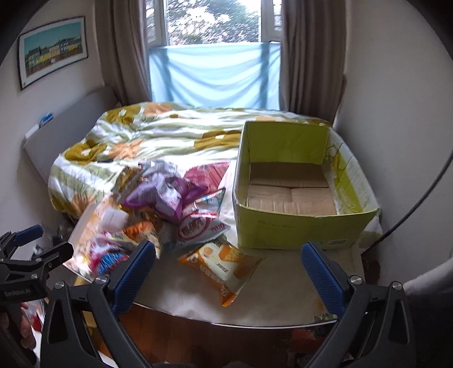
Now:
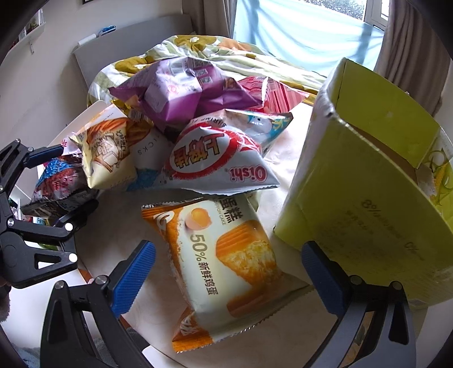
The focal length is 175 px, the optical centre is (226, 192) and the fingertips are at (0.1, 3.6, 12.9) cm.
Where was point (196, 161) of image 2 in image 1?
[194, 230]
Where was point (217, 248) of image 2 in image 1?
[220, 257]
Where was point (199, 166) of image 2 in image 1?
[196, 232]
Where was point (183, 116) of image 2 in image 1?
[180, 212]
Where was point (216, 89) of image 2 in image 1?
[185, 191]
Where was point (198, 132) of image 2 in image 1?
[190, 218]
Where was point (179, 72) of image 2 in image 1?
[166, 189]
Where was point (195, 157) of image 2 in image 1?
[193, 229]
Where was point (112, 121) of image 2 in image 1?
[143, 224]
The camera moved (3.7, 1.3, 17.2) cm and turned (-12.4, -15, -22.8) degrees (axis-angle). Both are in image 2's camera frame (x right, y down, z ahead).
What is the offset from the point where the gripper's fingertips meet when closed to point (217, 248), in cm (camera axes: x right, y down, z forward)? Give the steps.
Match in image 1: (220, 257)
Lens distortion: too large to triangulate
Depth by eye: about 10.0 cm
Right of the camera = (x - centre x) * depth / focal length = (217 - 226) * 10.0 / 175 = -0.5 cm
Down from the camera = (y - centre y) * depth / focal length = (248 - 192) * 10.0 / 175 = 3.2 cm
From the fingertips = (right, down, depth) - fingertips = (-0.5, 3.2, 10.0) - (0.1, 3.6, 12.9) = (-0.6, -0.4, -2.9) cm
Between the fingers? maybe
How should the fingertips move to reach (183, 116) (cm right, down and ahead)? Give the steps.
Match in image 1: (180, 212)
Lens distortion: too large to triangulate
Depth by eye: about 11.9 cm
Right of the camera: about -3.2 cm
Down from the camera: about -5.7 cm
From the fingertips = (right, down, depth) - fingertips = (-3.2, -5.7, 11.9) - (0.1, 3.6, 12.9) = (-3.3, -9.3, -1.0) cm
Between the fingers? no
